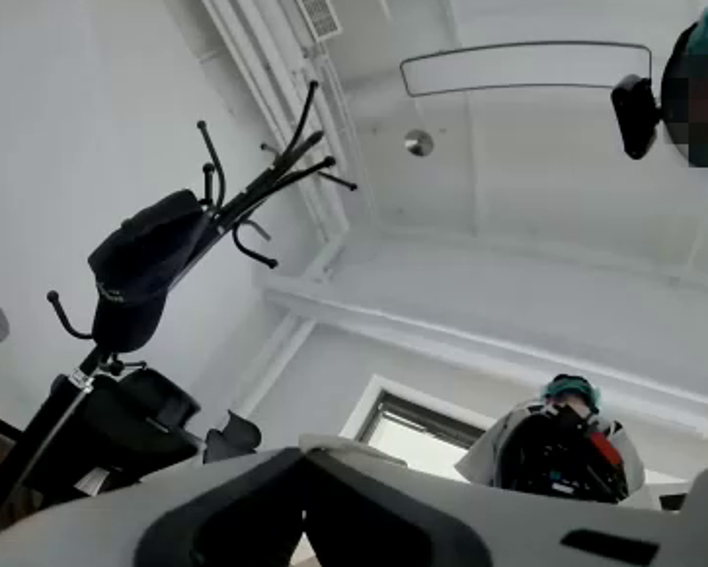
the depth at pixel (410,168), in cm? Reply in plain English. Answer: The range from the camera to pixel (410,168) is 247.6 centimeters.
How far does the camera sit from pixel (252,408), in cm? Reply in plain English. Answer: In camera coordinates, pixel (252,408) has a depth of 190.1 centimeters.
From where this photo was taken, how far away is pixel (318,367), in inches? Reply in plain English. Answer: In camera coordinates, pixel (318,367) has a depth of 85.4 inches.
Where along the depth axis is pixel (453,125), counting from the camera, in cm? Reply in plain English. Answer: The depth of pixel (453,125) is 204.0 centimeters.
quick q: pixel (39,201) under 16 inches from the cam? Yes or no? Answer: no
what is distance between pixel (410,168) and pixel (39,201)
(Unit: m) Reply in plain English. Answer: Measured point to point, pixel (410,168) and pixel (39,201) are 2.610 meters apart.
